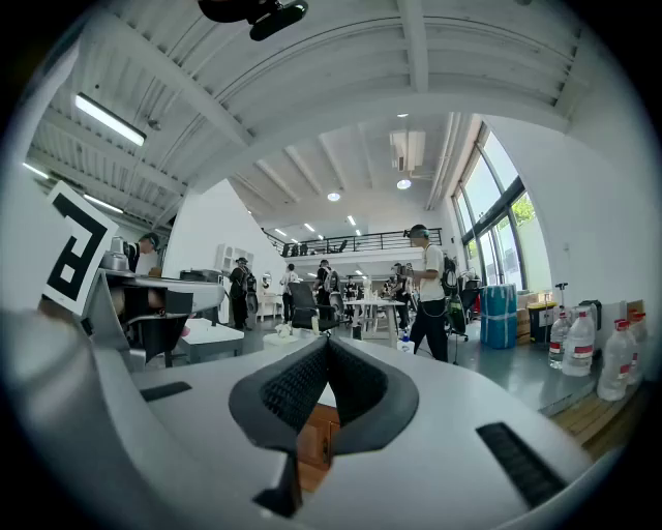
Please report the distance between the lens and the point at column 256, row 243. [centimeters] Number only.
455.5
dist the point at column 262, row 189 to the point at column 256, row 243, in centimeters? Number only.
353.4
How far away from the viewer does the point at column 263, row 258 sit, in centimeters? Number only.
486.5
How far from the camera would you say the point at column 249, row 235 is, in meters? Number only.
4.284
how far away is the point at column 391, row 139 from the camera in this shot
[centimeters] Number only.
354.1
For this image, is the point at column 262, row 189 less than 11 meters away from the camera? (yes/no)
Yes.
